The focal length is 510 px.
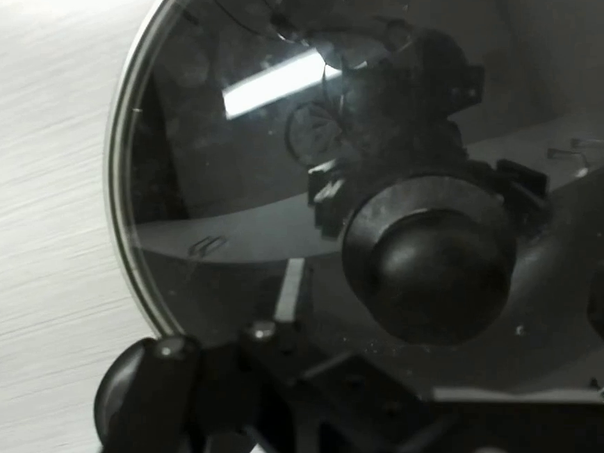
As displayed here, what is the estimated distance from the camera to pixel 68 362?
1.274 ft

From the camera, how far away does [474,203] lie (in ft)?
0.505

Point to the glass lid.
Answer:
(234, 171)

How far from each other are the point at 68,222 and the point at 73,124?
6.5cm

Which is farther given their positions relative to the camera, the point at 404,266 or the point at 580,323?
the point at 580,323

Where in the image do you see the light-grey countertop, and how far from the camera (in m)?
(4,212), 0.344 m

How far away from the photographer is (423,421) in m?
0.081

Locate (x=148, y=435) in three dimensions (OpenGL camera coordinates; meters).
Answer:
(-0.025, -0.035, -0.088)

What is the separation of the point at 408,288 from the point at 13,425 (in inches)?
15.58

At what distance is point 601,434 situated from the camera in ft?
0.276

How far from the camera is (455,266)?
0.148m

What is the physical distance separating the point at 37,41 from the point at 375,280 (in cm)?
25.0

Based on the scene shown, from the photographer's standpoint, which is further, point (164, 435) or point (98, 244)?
point (98, 244)

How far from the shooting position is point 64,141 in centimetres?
32.0

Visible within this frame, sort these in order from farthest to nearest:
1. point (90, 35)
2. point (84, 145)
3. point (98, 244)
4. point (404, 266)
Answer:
point (98, 244) → point (84, 145) → point (90, 35) → point (404, 266)

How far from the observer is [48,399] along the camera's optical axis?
1.331 ft

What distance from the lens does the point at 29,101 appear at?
0.313 metres

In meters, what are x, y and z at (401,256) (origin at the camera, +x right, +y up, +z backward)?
(0.030, -0.009, -0.151)

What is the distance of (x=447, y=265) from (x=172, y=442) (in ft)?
0.302
